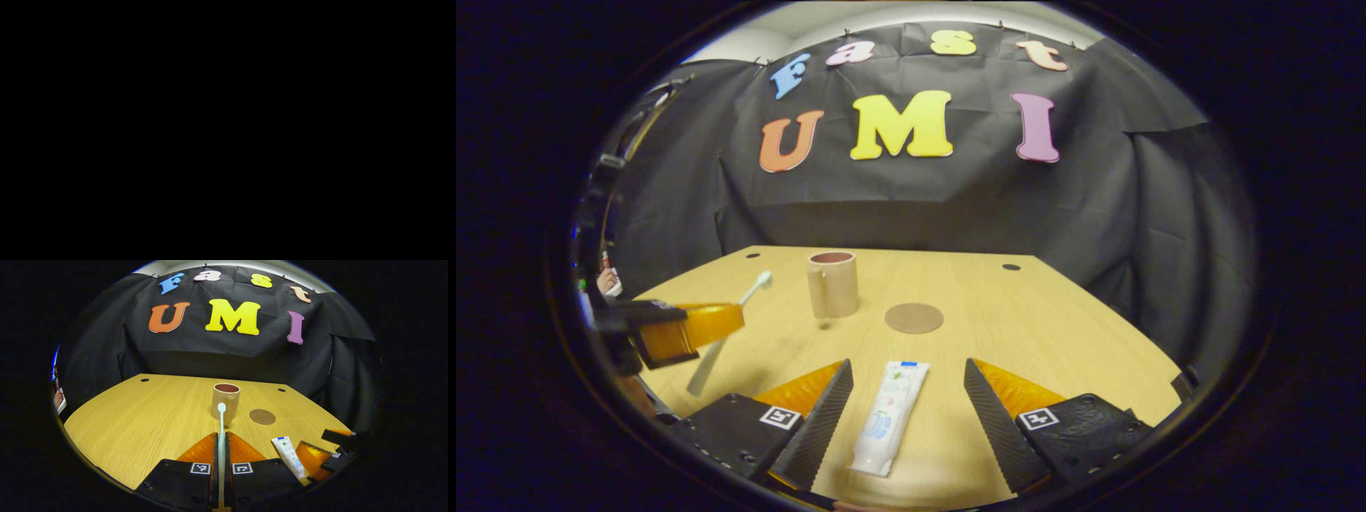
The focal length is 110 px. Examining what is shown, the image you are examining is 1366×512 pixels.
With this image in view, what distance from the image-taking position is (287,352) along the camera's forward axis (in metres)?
0.631

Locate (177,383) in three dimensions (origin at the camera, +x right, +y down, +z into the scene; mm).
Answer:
(-224, -32, 523)

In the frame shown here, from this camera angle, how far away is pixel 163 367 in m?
0.639

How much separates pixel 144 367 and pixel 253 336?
760mm

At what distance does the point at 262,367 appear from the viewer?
67.5cm

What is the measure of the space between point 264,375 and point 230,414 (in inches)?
21.02

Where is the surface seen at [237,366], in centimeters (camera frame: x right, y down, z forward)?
(9.2, -16.0, 66.6)

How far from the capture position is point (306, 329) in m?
0.537

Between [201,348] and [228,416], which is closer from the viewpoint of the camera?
[228,416]

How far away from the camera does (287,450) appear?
178 millimetres

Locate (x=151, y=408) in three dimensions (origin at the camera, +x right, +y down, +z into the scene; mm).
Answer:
(-223, 66, 299)

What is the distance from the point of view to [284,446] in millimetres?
197

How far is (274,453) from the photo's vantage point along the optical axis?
0.193 meters

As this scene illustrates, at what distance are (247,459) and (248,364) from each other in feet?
2.133

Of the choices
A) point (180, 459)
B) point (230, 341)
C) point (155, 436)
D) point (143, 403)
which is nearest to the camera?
point (180, 459)

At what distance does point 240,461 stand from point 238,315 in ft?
2.483

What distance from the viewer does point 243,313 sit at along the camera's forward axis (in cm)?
53.7

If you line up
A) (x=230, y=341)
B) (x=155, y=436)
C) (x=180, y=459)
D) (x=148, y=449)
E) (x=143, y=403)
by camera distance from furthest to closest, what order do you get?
1. (x=230, y=341)
2. (x=143, y=403)
3. (x=155, y=436)
4. (x=148, y=449)
5. (x=180, y=459)

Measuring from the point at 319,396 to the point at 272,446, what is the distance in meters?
0.877

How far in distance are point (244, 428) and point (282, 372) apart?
604 millimetres

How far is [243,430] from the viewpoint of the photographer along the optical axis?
0.272 m

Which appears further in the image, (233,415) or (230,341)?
(230,341)
